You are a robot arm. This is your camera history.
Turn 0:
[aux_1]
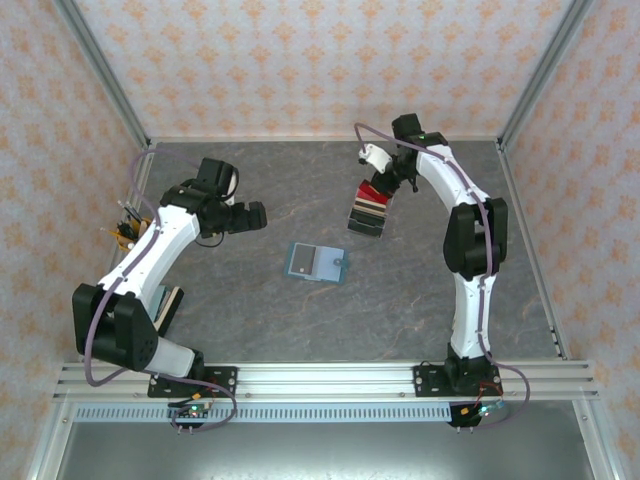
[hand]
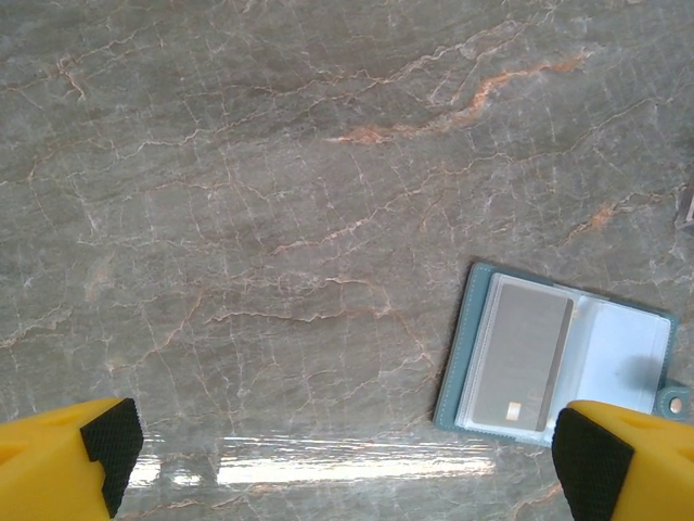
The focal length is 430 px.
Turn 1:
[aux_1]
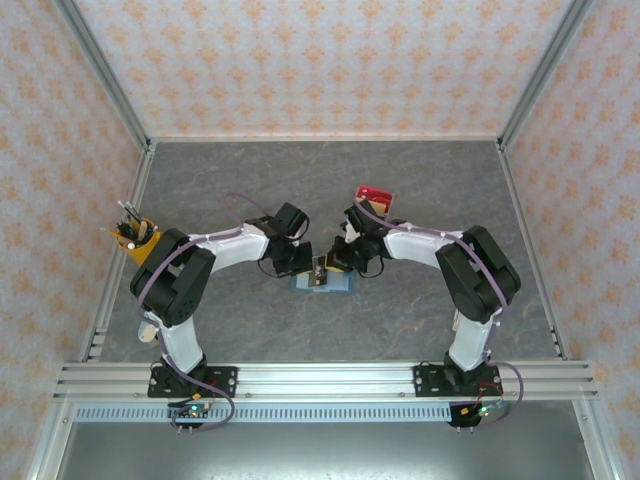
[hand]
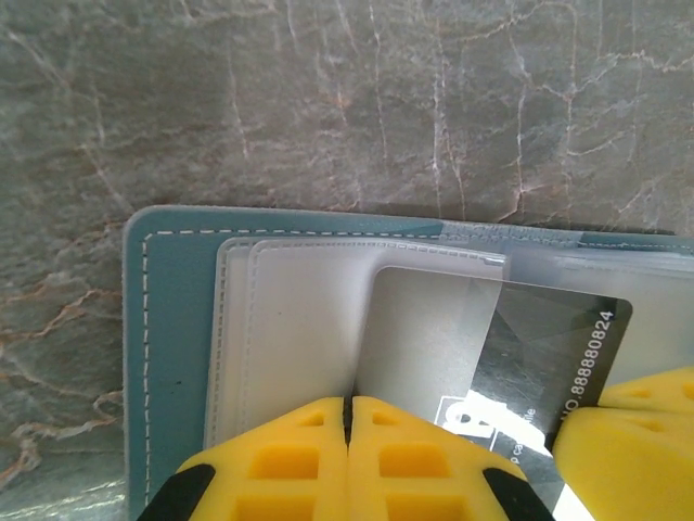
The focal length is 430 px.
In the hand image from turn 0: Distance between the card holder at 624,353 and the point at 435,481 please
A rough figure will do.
I get 15 cm.
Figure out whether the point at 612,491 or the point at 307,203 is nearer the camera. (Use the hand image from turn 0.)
The point at 612,491 is closest.
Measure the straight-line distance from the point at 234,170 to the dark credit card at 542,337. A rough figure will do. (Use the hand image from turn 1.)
Around 7 cm, point to point.
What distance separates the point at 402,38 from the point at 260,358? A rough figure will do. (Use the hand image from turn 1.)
approx 6 cm
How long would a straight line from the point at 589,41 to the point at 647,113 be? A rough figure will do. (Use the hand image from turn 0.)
Somewhere around 6 cm.
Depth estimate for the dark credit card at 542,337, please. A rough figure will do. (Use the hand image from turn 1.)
Its depth is about 9 cm.
